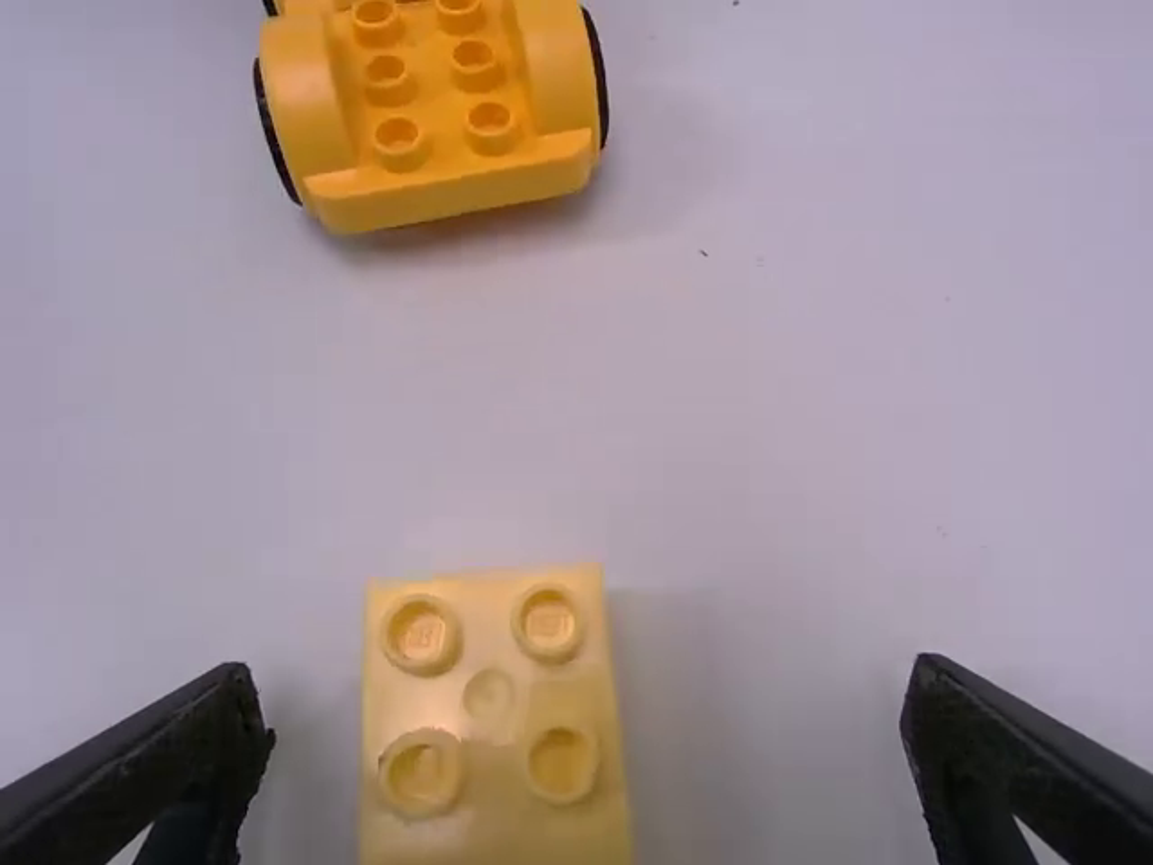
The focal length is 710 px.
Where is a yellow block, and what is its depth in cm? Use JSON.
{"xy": [490, 755], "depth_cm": 8.3}
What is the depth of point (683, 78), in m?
0.159
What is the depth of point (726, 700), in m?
0.105
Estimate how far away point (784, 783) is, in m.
0.101
